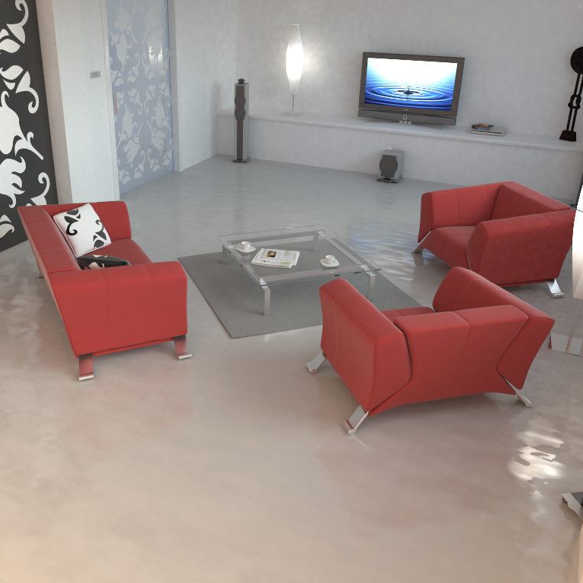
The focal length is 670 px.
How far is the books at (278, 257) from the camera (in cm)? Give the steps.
Edge pixels: (253, 257), (297, 261)
Actual span ≈ 38.1 cm
Apparent span = √((297 - 253)² + (261 - 257)²) = 44 px
Distance = focal length · actual span / apparent span = 670 · 38.1 / 44 = 580.2 cm
